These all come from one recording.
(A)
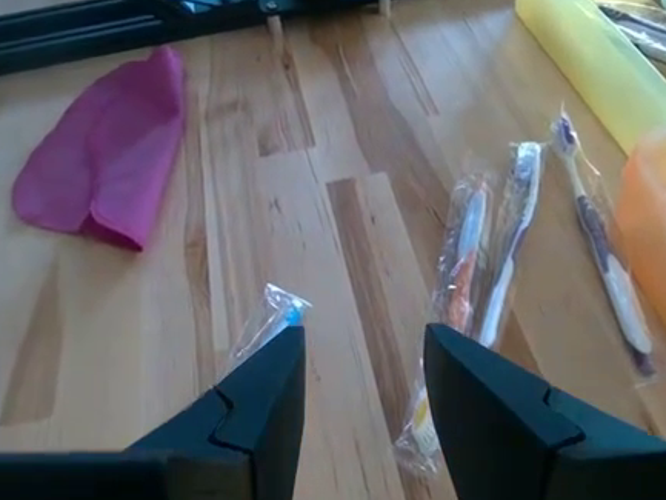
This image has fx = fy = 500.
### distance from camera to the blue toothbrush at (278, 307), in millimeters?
Approximately 304 mm.

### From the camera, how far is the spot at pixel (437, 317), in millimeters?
Approximately 292 mm.

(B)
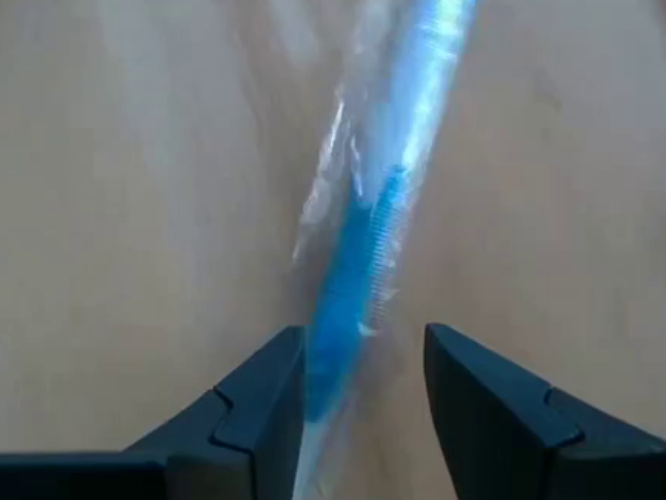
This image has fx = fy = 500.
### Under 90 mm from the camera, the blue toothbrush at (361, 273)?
No.

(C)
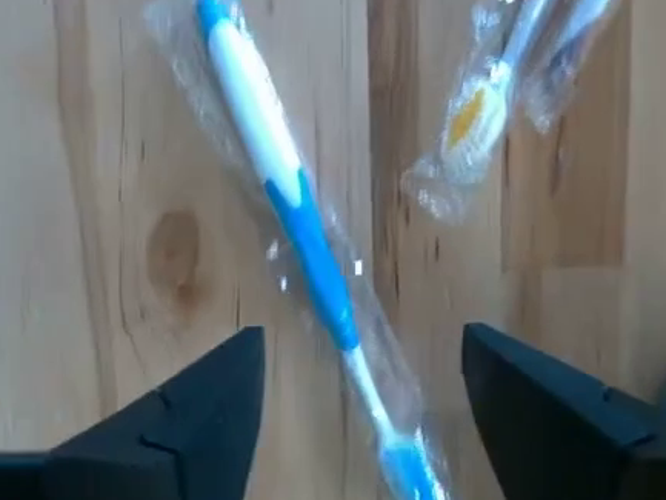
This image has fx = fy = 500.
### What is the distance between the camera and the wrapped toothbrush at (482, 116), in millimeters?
Approximately 162 mm.

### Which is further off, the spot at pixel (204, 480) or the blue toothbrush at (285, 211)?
The blue toothbrush at (285, 211).

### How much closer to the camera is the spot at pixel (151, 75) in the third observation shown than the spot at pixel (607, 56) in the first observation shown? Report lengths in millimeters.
185 mm.

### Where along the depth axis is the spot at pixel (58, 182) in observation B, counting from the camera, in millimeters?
Approximately 133 mm.

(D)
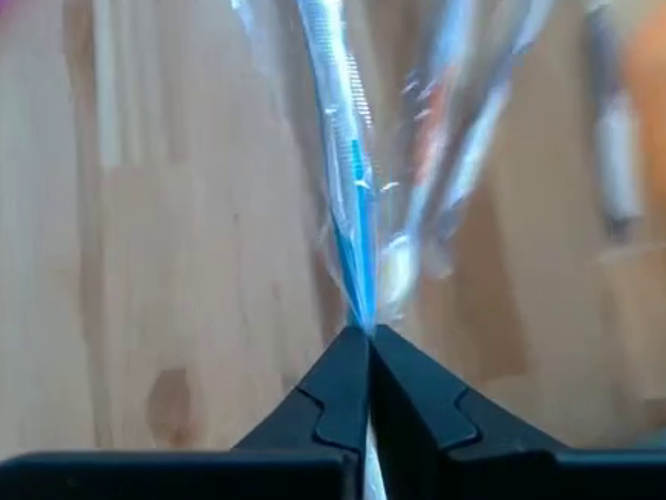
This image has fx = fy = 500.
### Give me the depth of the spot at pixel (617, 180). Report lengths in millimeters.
Approximately 230 mm.

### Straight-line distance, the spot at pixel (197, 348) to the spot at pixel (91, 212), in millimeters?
Approximately 77 mm.

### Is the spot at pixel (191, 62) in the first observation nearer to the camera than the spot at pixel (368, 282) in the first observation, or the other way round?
The spot at pixel (368, 282) in the first observation.

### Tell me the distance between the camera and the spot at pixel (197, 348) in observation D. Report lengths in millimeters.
Approximately 205 mm.

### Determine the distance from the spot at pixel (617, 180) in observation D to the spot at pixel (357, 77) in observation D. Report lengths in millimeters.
Approximately 130 mm.

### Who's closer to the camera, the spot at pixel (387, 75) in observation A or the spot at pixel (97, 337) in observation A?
The spot at pixel (97, 337) in observation A.

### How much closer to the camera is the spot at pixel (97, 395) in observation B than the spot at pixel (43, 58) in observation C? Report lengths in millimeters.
29 mm.

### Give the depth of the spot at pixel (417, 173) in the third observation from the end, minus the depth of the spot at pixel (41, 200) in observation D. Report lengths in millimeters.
-96 mm.

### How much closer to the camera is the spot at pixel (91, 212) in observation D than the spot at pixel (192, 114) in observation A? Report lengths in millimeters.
199 mm.

